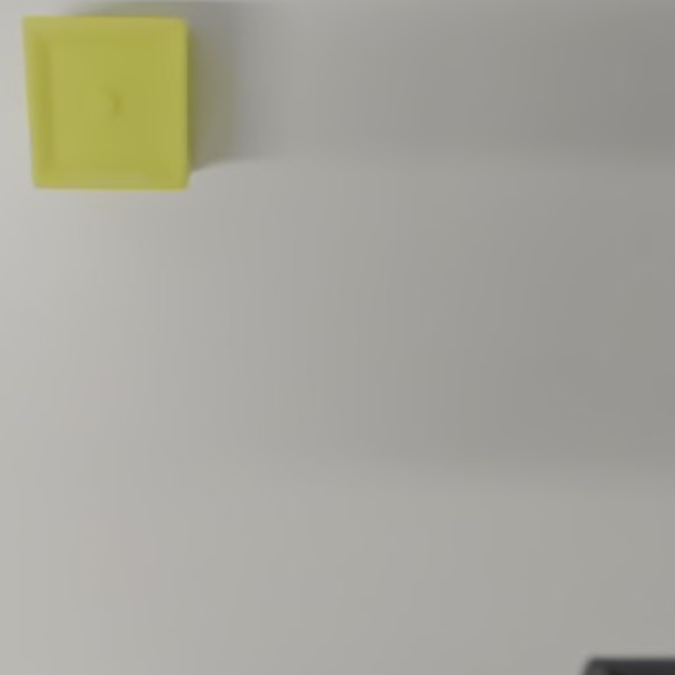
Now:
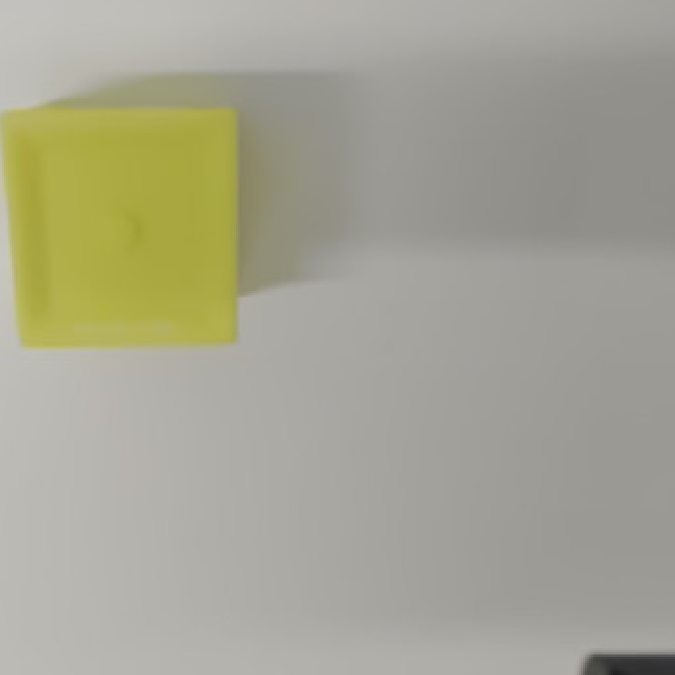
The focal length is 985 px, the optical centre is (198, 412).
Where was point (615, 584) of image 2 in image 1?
[482, 399]
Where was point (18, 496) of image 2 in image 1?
[32, 324]
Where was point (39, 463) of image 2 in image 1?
[49, 297]
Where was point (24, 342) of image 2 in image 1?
[38, 183]
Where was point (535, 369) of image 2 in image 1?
[418, 228]
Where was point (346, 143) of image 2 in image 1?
[275, 52]
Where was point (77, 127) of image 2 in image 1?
[76, 28]
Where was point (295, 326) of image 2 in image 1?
[239, 193]
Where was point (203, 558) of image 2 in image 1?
[171, 375]
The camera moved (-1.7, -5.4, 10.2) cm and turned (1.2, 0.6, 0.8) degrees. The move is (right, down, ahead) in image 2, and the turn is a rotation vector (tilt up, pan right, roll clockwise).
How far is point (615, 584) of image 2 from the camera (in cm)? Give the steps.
Same point in image 1: (482, 399)
Lens distortion: small
Without the rotation = (482, 399) rotated by (-1.2, -0.6, -0.8) degrees = (471, 416)
Disparity in y = 416 - 584 = -168 px
Pixels from centre = 416 - 412 = 4 px
Depth = (focal length * move down - pixels from centre * move ahead) / disparity = (985 * (-5.4) - 4 * 10.2) / (-168) = (-5319 - 40.8) / (-168) = -5359.8 / (-168) = 31.9 cm
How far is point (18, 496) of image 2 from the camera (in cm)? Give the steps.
Same point in image 1: (32, 324)
Lens distortion: small
Without the rotation = (32, 324) rotated by (-1.2, -0.6, -0.8) degrees = (21, 347)
Disparity in y = 347 - 496 = -149 px
Pixels from centre = 347 - 412 = -65 px
Depth = (focal length * move down - pixels from centre * move ahead) / disparity = (985 * (-5.4) - (-65) * 10.2) / (-149) = (-5319 - (-663)) / (-149) = -4656 / (-149) = 31.2 cm
